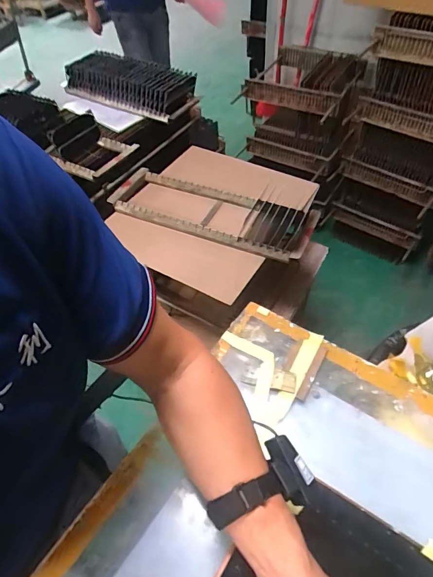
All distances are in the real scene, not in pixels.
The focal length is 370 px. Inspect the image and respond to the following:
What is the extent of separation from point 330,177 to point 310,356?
1240mm

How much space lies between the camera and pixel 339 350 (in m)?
0.599

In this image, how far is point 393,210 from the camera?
64.64 inches

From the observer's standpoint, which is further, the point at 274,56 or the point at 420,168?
the point at 274,56

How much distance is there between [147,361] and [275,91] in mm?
1419

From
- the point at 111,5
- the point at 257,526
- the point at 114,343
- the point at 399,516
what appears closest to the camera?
the point at 114,343

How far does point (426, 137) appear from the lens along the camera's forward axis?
137.3 centimetres

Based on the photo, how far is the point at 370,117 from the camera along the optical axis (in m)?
1.453

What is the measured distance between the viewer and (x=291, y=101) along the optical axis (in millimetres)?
1495

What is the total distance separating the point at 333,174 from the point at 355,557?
146.4 cm

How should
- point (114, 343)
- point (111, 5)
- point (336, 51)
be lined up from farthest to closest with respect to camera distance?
point (111, 5) > point (336, 51) > point (114, 343)

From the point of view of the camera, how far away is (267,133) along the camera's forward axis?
5.791 ft

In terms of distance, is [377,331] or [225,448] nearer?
[225,448]

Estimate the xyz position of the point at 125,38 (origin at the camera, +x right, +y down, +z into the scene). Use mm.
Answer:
(-537, -1481, 2217)

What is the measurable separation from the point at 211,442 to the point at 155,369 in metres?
0.091

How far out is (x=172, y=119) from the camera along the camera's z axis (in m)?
1.207

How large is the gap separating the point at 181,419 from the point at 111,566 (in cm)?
21.2

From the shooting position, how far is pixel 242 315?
65.1 cm

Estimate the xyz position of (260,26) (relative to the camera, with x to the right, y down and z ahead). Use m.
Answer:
(0.244, -1.450, 2.075)

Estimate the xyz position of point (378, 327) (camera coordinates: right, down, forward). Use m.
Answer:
(0.702, 0.170, 1.626)

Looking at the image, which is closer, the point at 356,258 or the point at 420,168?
the point at 420,168

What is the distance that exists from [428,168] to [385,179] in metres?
0.159

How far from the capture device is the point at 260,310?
0.658m
